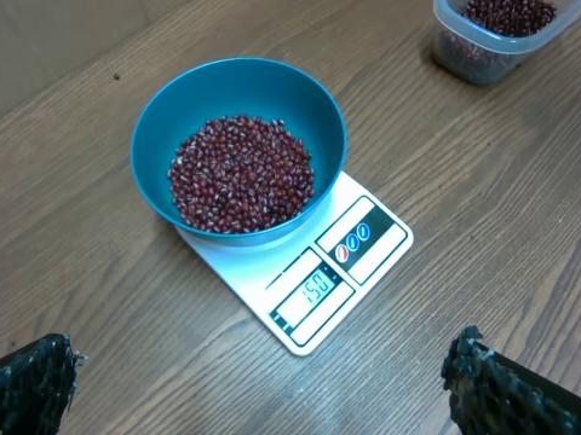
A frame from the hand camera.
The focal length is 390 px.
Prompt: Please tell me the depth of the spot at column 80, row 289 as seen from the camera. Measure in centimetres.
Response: Depth: 35.1 cm.

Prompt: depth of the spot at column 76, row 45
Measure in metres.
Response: The camera is 0.456 m from the spot at column 76, row 45.

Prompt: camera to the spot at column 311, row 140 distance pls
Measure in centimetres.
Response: It's roughly 35.9 cm from the lens.

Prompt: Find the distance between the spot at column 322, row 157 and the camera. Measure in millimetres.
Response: Somewhere near 345 mm.

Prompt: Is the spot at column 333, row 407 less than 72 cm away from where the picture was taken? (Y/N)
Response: Y

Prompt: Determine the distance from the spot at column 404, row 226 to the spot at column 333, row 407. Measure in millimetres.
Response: 166 mm

